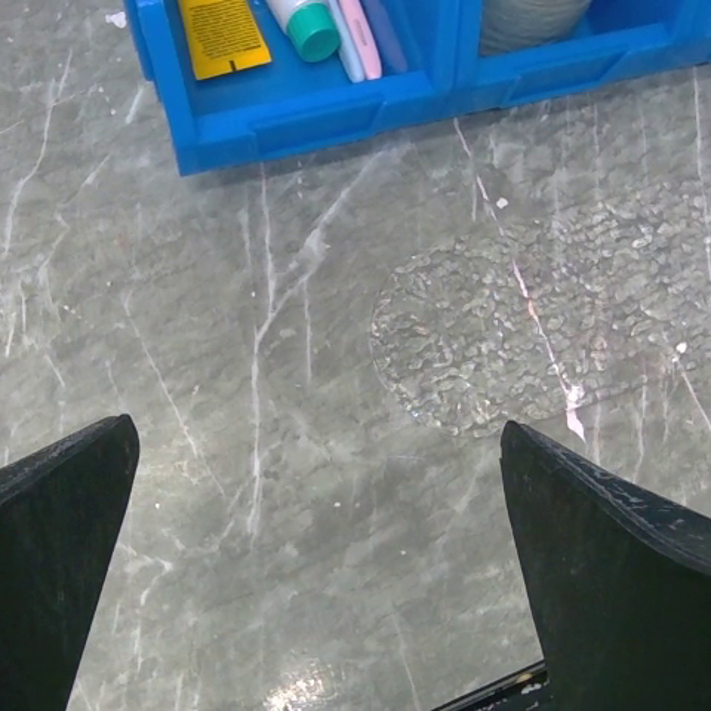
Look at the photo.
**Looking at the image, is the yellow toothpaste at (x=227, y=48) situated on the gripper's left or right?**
left

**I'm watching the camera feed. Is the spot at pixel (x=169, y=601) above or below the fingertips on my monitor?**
below

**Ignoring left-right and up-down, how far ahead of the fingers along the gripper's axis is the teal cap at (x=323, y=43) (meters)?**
0.303 meters

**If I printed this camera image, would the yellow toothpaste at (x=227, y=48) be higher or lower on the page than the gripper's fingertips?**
higher

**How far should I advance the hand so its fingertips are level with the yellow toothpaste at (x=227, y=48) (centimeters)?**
30.0 centimeters

